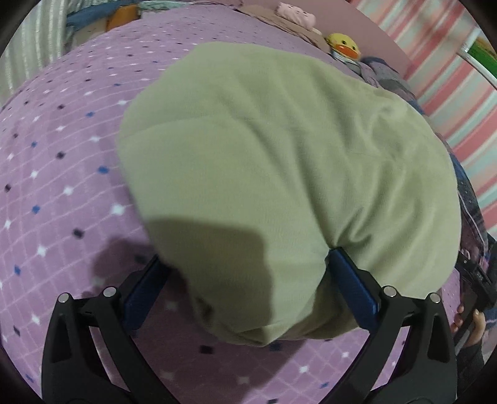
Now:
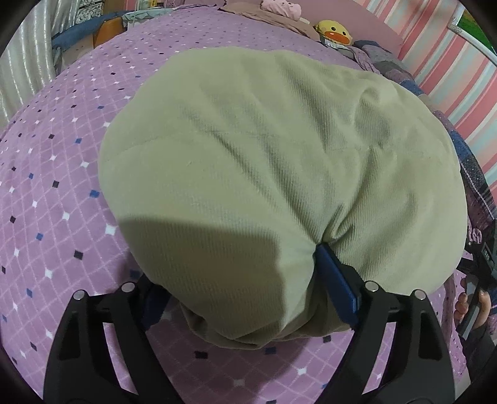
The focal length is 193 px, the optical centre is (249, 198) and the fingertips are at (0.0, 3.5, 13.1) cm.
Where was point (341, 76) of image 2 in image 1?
[363, 87]
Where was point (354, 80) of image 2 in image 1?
[372, 94]
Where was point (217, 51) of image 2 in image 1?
[244, 45]
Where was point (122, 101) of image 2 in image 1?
[139, 82]
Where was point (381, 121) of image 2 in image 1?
[394, 134]
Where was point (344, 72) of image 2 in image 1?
[365, 84]
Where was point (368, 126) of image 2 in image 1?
[384, 137]
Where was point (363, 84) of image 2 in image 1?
[382, 98]
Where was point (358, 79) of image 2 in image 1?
[377, 92]
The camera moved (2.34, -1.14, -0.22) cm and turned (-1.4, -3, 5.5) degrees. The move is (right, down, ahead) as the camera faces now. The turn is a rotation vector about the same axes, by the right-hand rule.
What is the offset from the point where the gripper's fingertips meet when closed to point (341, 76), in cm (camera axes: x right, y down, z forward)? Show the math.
In image 1: (363, 87)
Lens distortion: too large to triangulate
Depth by eye: about 15.9 cm
Right of the camera: about 9.9 cm
Down from the camera: about -13.2 cm
From the fingertips = (right, down, depth) - fingertips = (9.9, -13.2, 15.9) - (0.0, 3.5, 13.1) = (9.9, -16.7, 2.8) cm
Between the fingers? no
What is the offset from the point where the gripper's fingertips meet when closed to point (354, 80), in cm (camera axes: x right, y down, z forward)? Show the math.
In image 1: (372, 94)
Lens distortion: too large to triangulate
Depth by eye: about 15.8 cm
Right of the camera: about 11.5 cm
Down from the camera: about -13.0 cm
From the fingertips = (right, down, depth) - fingertips = (11.5, -13.0, 15.8) - (0.0, 3.5, 13.1) = (11.5, -16.5, 2.7) cm
Between the fingers? no
